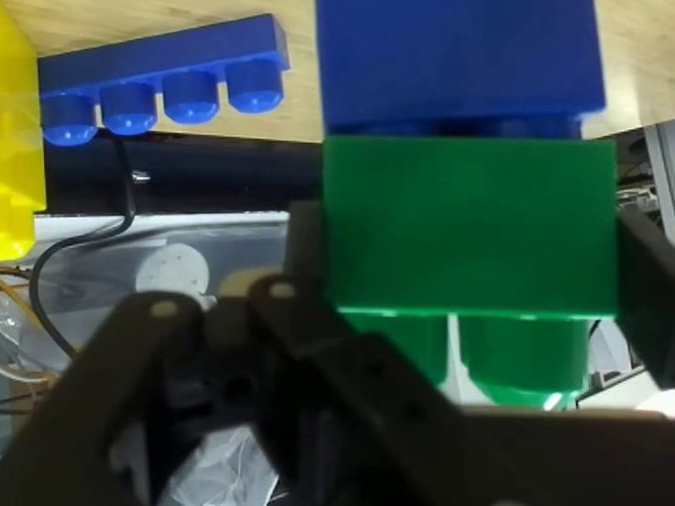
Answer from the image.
Sweeping a ruler's edge bottom-to-top across the picture, which object does it meet first, the four-studded blue block at pixel (458, 39) or the thick green block at pixel (467, 219)?
The thick green block
Reading the image line by line, starting at the top like a page of text, which of the four-studded blue block at pixel (458, 39) or the thick green block at pixel (467, 219) comes earlier?
The four-studded blue block
